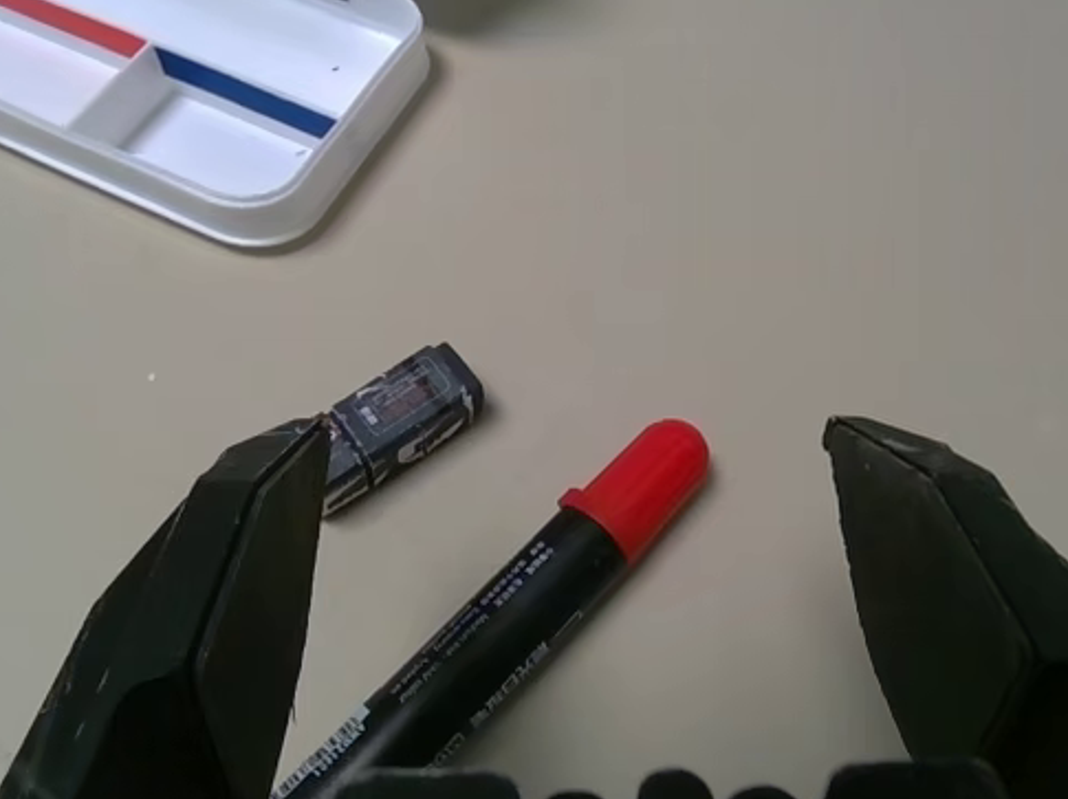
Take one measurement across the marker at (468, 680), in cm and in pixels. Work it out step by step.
Actual size ≈ 1.8 cm
Edge pixels: (427, 640), (496, 708)
Size in the image = √((496 − 427)² + (708 − 640)²) = 97 px
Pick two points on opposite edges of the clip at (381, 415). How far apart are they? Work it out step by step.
Actual size ≈ 2.0 cm
Edge pixels: (363, 387), (411, 463)
Size in the image = √((411 − 363)² + (463 − 387)²) = 90 px
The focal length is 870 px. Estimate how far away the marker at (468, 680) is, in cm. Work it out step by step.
Depth = focal length × actual size ÷ size in the image = 870 × 1.8 ÷ 97 = 16.1 cm
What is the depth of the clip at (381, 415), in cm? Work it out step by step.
Depth = focal length × actual size ÷ size in the image = 870 × 2.0 ÷ 90 = 19.3 cm
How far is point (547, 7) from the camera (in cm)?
25.5
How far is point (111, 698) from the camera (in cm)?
7.1
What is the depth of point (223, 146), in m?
0.229
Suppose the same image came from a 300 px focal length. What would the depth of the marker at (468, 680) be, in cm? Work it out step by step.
Depth = focal length × actual size ÷ size in the image = 300 × 1.8 ÷ 97 = 5.6 cm
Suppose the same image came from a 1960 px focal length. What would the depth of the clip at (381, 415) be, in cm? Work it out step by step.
Depth = focal length × actual size ÷ size in the image = 1960 × 2.0 ÷ 90 = 43.6 cm
